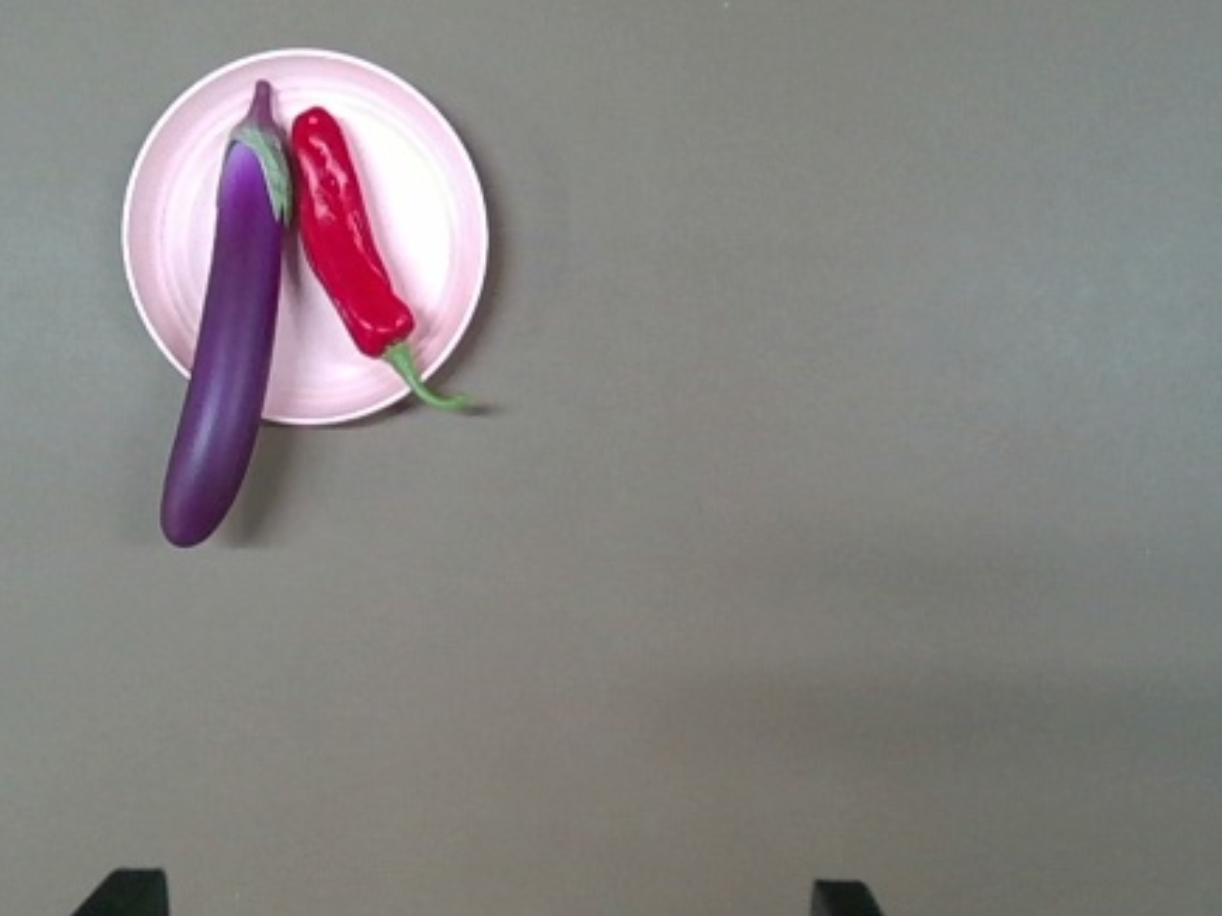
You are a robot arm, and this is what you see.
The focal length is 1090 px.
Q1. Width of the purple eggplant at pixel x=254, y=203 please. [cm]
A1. I'd say 3.6 cm.

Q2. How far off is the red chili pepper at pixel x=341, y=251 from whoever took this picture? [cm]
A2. Approximately 58.0 cm.

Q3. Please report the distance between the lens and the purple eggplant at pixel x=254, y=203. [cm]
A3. The depth is 57.2 cm.

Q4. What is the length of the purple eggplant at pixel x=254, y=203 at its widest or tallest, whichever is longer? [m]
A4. Probably 0.231 m.

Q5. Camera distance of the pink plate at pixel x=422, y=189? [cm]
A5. About 60.3 cm from the camera.

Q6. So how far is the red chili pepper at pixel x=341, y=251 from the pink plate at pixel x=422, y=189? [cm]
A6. They're about 6.2 cm apart.

